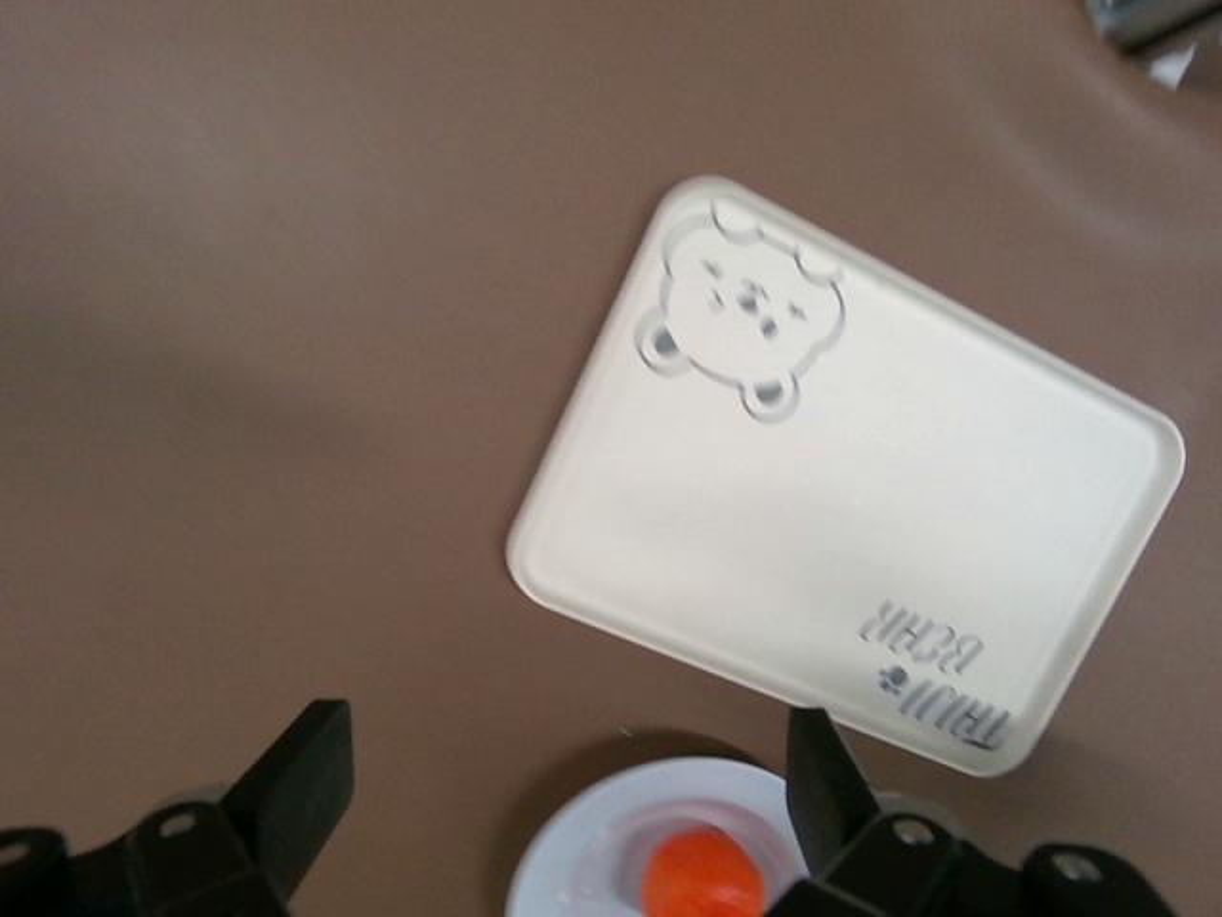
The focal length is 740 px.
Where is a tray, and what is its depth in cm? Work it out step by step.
Pixel: (841, 499)
Edge pixels: (758, 690), (941, 297)
Size in the image = √((941 - 758)² + (690 - 297)²) = 434 px
Physical size ≈ 27.0 cm
Distance from the camera = focal length · physical size / size in the image = 740 · 27.0 / 434 = 46.0 cm
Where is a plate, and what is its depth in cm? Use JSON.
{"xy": [571, 862], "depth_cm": 46.0}
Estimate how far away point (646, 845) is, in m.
0.468
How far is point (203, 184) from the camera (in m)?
0.397
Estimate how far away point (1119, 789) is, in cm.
52.1
